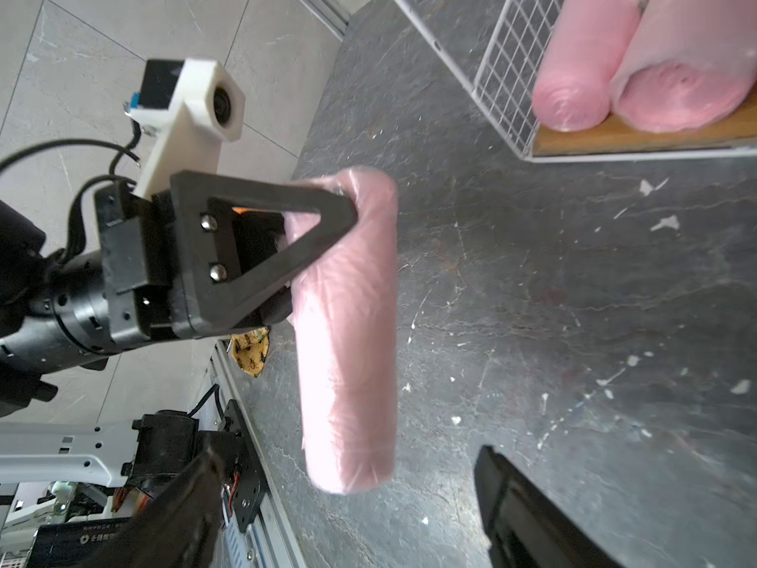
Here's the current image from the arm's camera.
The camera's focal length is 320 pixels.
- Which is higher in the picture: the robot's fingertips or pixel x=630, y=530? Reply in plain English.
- The robot's fingertips are higher in the picture.
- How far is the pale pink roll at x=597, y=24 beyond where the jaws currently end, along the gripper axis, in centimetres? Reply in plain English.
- The fingertips would come level with the pale pink roll at x=597, y=24 after a forward move of 15.5 cm.
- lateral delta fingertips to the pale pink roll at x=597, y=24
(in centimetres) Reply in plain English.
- In the left-right direction, the pale pink roll at x=597, y=24 is displaced from the claw by 13.2 cm to the right.
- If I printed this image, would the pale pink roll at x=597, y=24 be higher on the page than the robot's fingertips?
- Yes.
